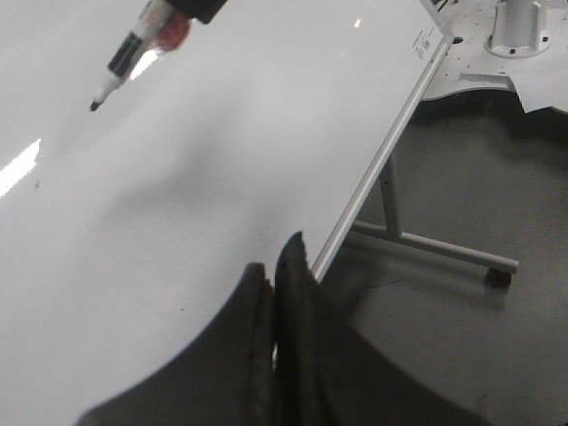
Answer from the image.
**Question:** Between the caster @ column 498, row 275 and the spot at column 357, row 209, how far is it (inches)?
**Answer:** 35.7 in.

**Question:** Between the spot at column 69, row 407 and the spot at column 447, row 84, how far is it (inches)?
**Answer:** 61.2 in.

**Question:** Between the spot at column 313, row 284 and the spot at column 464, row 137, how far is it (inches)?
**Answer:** 66.9 in.

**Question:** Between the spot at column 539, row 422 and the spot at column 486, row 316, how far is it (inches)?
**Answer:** 10.2 in.

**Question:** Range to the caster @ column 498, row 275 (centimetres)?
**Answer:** 130.0 cm.

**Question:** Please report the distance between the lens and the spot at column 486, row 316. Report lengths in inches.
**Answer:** 48.6 in.

